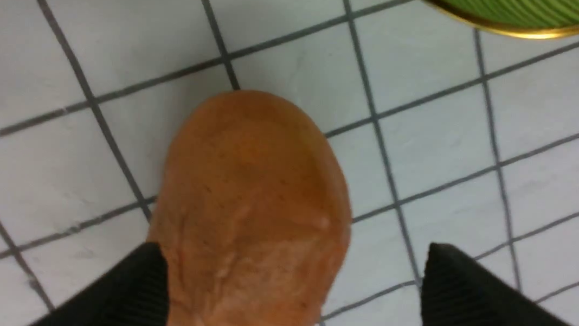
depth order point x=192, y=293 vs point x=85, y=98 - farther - point x=85, y=98
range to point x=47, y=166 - 16.7 cm
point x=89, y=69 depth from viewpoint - 16.0 cm
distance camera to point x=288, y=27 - 17.1 cm
